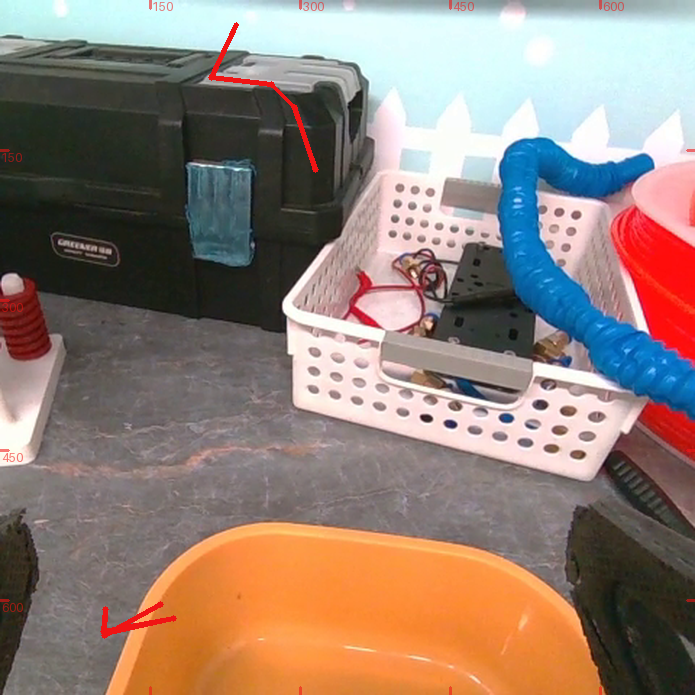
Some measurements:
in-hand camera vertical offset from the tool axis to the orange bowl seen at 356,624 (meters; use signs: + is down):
0.14
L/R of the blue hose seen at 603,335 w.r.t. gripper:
right
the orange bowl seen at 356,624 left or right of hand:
right
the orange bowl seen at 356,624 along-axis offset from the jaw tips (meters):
0.09
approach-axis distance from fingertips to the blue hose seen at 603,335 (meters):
0.18
